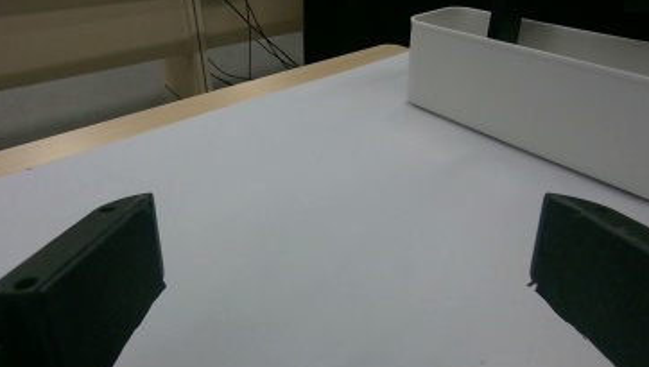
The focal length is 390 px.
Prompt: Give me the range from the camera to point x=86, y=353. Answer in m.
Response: Maybe 0.064 m.

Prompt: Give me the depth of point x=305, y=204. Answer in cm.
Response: 30.8 cm.

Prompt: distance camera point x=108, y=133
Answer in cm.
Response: Its depth is about 42.4 cm.

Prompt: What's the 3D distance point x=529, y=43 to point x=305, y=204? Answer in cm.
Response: approx 30.7 cm

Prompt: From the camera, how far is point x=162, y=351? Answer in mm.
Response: The camera is 205 mm from point x=162, y=351.

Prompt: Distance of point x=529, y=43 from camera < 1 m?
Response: yes

